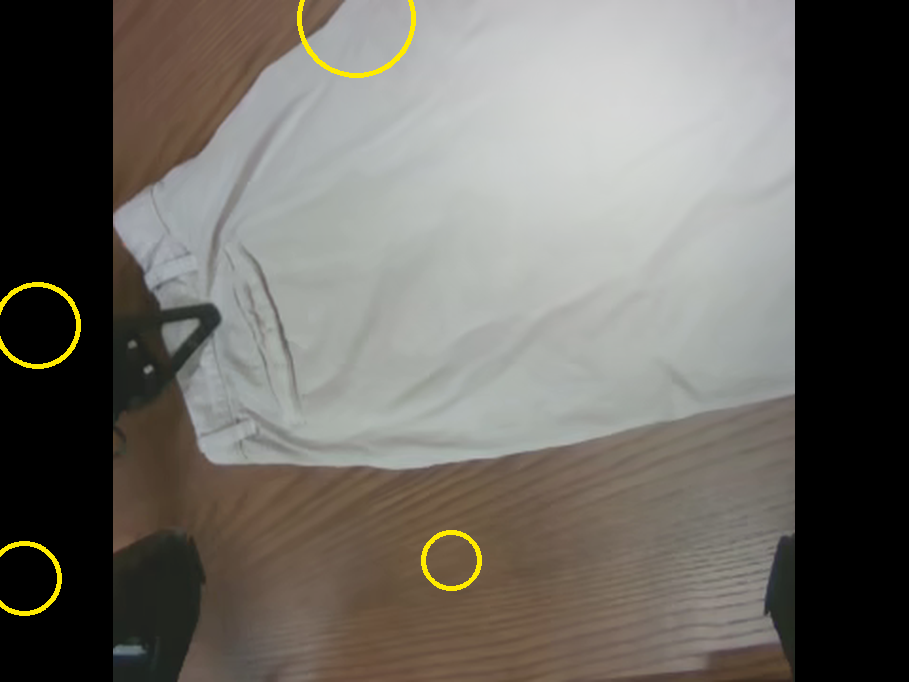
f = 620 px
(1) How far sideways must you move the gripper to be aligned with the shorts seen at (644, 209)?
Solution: right 8.3 centimetres
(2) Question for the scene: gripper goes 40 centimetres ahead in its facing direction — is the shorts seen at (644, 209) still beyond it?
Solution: no
